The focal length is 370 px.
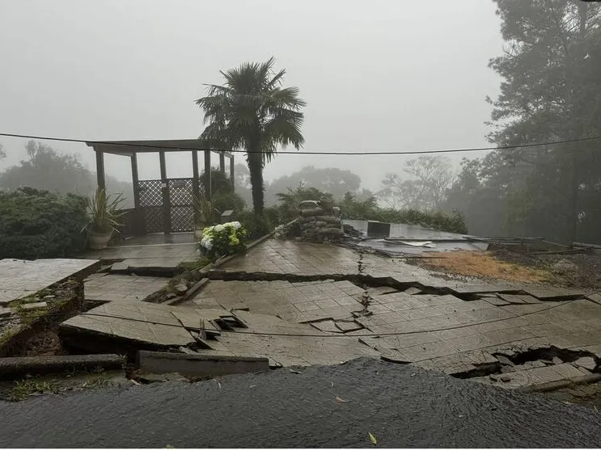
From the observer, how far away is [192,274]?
575 cm

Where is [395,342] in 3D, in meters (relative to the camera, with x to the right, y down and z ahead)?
(0.91, 1.13, 3.53)

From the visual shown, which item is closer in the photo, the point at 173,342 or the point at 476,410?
the point at 476,410

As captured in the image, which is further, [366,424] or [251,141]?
[251,141]

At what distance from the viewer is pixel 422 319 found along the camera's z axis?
413 centimetres

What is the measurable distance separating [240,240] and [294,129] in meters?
4.60

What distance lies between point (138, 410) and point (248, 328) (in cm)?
160

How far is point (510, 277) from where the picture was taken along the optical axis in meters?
6.01

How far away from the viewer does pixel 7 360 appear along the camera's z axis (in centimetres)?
240

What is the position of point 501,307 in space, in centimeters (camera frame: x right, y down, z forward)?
(246, 101, 450)

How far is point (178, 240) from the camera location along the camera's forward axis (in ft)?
32.5

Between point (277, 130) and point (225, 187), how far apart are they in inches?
109

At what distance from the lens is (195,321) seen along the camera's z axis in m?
3.50

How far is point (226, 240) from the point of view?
7.11 metres

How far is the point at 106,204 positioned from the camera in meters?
8.81

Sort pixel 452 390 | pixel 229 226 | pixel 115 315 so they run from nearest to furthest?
pixel 452 390 → pixel 115 315 → pixel 229 226

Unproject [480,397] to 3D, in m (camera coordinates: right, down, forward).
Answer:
(1.23, 1.18, 2.52)

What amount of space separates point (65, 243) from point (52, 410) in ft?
21.9

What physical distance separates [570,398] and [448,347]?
38.9 inches

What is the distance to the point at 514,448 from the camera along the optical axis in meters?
1.91

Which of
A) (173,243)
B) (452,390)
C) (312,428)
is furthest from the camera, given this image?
(173,243)

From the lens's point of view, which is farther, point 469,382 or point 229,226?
point 229,226

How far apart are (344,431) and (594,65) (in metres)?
19.8
